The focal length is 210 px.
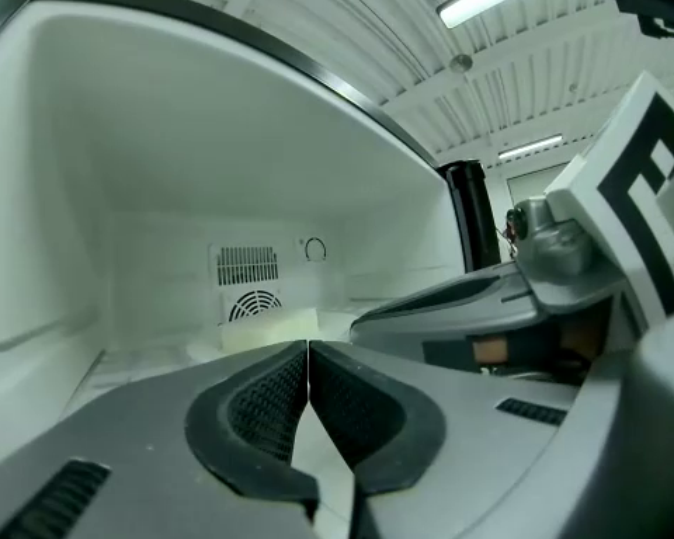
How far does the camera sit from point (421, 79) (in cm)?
235.1

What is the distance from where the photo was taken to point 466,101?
2.849 metres

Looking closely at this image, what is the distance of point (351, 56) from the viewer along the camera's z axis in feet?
6.169

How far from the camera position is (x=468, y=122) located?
3.479m

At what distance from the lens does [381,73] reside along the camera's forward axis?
221.9 centimetres

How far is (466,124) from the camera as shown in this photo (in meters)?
3.532

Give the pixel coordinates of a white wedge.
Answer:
[268,330]

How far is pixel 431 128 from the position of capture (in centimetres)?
368.3

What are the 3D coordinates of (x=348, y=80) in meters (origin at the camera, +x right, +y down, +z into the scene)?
(0.254, -2.601, 2.295)

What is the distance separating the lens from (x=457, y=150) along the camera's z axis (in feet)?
14.954
